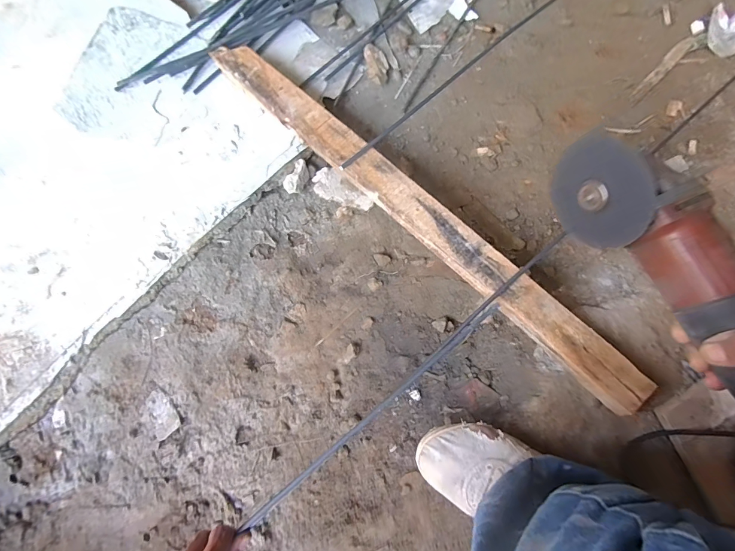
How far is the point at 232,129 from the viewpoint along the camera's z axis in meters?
0.603

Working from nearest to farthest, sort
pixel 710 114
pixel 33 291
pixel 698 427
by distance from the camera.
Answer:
1. pixel 698 427
2. pixel 33 291
3. pixel 710 114

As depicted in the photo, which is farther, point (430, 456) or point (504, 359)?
point (504, 359)

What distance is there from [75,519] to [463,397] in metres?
0.572

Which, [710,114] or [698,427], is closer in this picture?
[698,427]

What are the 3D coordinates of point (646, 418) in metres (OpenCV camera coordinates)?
(0.377, 0.193, 0.477)

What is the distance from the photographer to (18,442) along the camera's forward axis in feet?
1.596

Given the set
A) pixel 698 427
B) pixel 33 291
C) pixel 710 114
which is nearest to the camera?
pixel 698 427

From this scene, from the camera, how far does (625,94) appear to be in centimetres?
66.4

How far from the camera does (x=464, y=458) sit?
1.495 ft

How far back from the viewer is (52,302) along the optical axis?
0.517 metres

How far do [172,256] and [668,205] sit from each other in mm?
601

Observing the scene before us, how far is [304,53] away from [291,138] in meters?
0.187

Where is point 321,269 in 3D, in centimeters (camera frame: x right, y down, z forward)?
(-7.7, -0.9, 58.3)

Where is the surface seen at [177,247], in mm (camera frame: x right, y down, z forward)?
(-292, -43, 542)

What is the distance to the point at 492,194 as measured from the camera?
63.4 cm

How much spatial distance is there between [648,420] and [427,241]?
38.3 centimetres

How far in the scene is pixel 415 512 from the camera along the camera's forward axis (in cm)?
48.8

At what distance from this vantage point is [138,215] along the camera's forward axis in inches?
21.84

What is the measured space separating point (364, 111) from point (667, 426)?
2.189 feet

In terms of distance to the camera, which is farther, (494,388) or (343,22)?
(343,22)

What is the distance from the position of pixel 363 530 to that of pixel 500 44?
2.852 feet

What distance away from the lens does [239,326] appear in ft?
1.780
